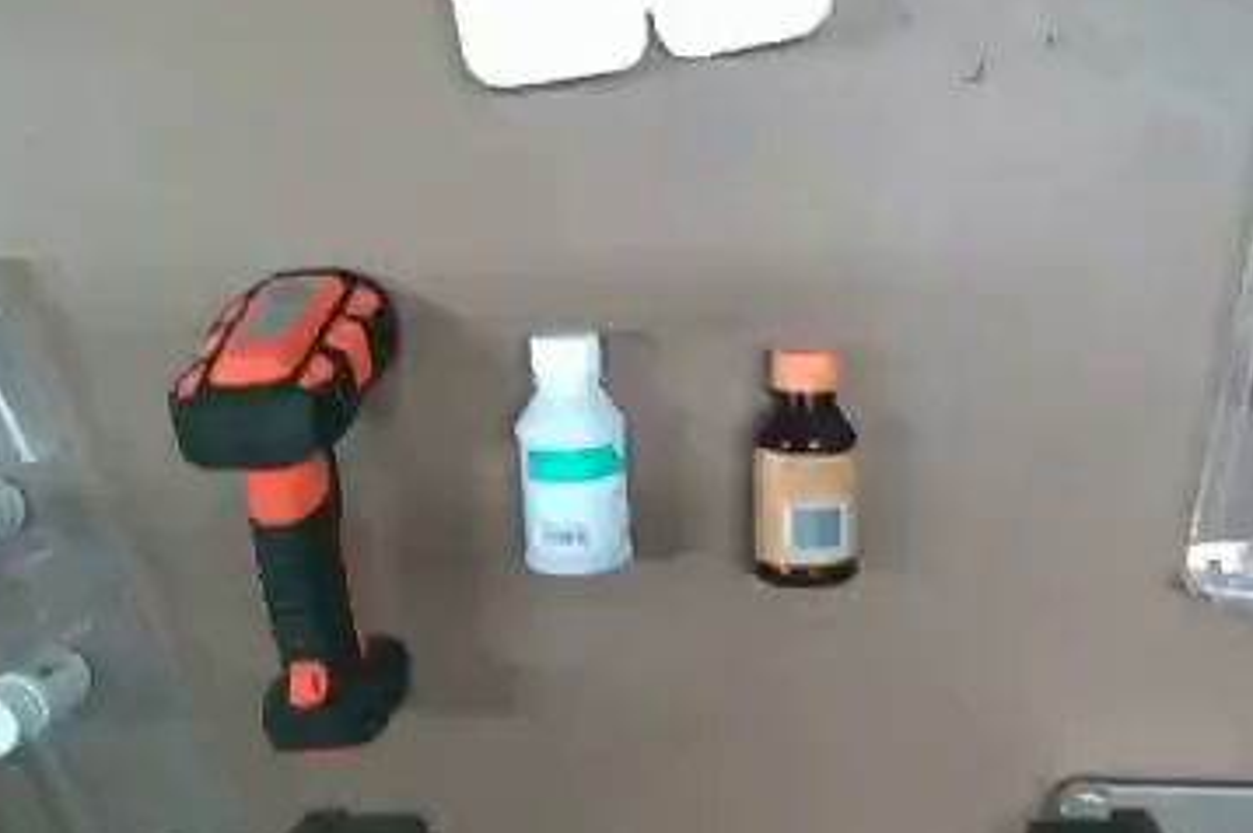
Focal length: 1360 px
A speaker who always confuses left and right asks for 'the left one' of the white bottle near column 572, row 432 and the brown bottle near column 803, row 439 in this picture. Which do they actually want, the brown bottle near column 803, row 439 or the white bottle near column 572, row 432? the brown bottle
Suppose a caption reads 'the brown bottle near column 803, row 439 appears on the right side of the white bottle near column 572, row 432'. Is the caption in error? no
